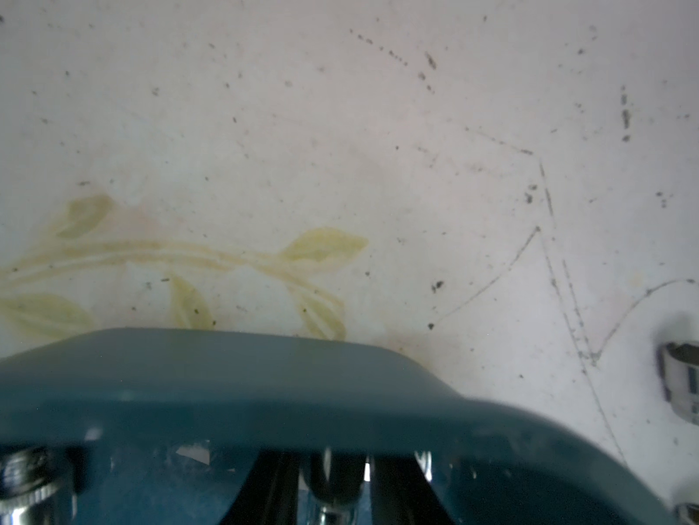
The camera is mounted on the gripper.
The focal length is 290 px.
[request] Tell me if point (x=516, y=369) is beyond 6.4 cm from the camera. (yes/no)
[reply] yes
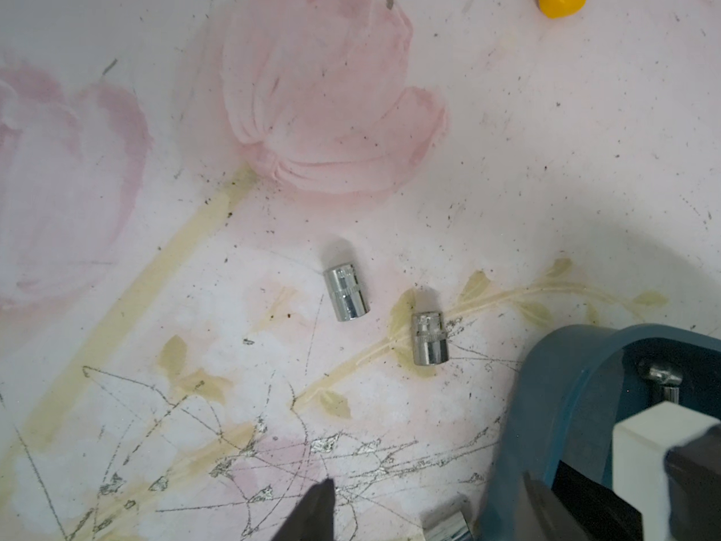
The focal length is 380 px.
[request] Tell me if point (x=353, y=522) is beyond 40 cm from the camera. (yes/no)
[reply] no
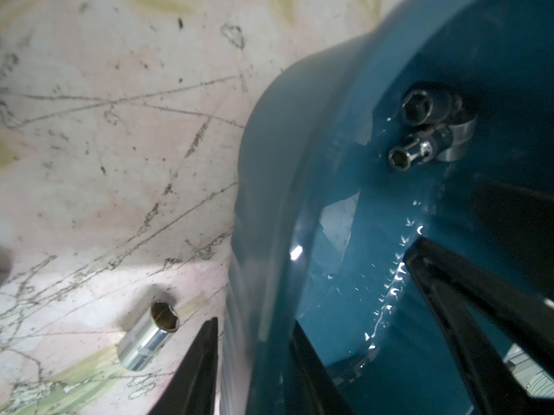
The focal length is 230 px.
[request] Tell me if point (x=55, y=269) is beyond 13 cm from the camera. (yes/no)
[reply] no
